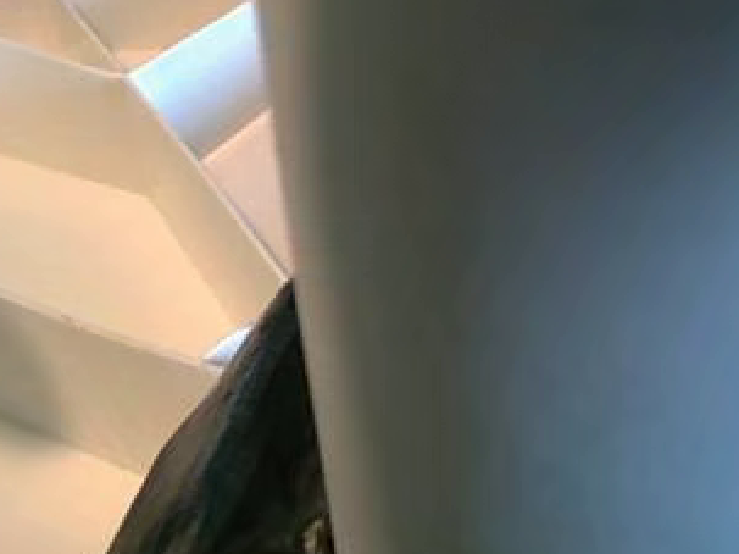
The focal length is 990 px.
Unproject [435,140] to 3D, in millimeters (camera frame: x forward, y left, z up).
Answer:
(52, -3, 7)

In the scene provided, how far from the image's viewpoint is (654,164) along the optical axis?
50 mm

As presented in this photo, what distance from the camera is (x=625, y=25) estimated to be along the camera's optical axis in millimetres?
46

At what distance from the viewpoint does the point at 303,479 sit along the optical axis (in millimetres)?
67

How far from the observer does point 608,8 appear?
4.6 cm

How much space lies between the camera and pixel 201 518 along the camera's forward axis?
66 mm

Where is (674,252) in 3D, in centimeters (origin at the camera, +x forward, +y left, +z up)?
(5.2, -1.6, 0.1)

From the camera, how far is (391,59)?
1.98 inches

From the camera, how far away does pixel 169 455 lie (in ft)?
0.23

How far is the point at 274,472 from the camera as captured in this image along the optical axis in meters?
0.07

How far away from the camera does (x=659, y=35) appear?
46mm

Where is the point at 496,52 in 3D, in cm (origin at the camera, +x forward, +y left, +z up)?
(4.9, -0.6, 1.1)
